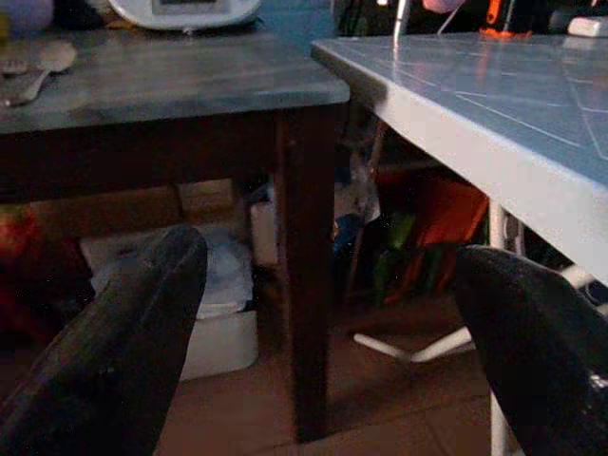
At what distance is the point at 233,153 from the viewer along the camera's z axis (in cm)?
37.8

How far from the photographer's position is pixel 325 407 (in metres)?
0.725

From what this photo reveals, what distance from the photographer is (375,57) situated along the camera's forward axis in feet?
1.587

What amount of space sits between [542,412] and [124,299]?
7.6 centimetres

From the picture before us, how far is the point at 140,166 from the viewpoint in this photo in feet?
1.189

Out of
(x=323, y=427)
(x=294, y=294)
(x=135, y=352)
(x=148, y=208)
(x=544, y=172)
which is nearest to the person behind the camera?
(x=135, y=352)

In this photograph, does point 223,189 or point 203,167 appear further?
point 223,189

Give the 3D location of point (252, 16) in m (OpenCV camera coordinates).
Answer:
(-0.100, -0.366, 0.649)

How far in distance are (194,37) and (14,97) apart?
0.345 meters

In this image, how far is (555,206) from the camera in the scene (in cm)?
20.6

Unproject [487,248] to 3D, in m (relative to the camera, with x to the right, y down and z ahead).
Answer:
(0.044, 0.004, 0.094)

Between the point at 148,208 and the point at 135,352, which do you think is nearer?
the point at 135,352

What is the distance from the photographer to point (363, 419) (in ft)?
2.725

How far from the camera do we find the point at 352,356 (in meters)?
0.956

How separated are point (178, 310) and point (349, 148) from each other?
775mm

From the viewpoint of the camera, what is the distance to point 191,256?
87mm

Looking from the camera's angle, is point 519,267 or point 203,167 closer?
point 519,267

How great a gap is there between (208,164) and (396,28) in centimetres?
47.3

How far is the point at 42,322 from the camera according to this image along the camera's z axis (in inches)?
33.89

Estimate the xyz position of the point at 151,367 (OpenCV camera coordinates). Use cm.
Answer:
(-2.8, 2.4, 6.8)

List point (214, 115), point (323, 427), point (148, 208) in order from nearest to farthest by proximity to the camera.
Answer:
point (214, 115)
point (323, 427)
point (148, 208)

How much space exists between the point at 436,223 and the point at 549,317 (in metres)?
0.902

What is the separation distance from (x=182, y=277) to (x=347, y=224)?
0.687 metres
